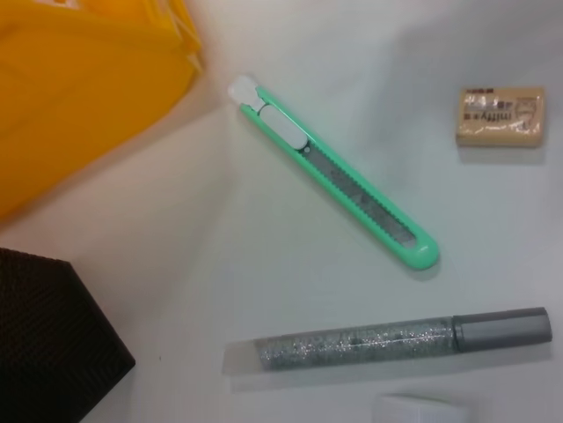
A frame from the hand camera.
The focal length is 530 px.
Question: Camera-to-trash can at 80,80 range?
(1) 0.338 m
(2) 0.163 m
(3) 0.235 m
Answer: (3) 0.235 m

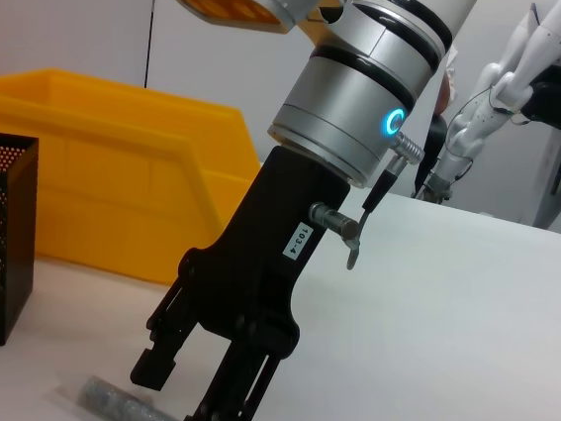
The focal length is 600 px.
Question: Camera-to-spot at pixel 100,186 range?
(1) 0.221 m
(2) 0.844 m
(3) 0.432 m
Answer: (3) 0.432 m

